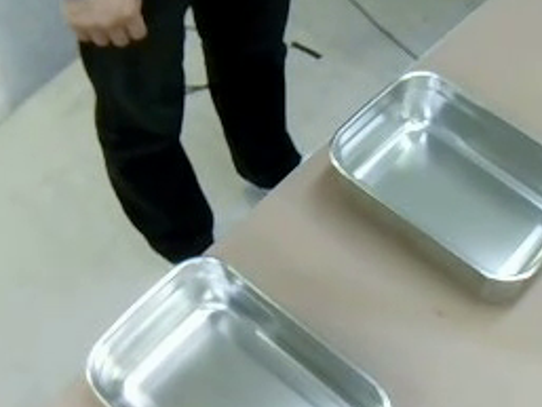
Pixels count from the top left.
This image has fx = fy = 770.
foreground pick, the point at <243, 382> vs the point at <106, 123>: the point at <243, 382>
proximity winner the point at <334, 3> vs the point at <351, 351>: the point at <351, 351>
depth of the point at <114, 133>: 48.6 inches
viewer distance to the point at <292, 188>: 24.6 inches
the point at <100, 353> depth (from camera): 19.7 inches
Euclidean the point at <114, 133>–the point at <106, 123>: 1.0 inches
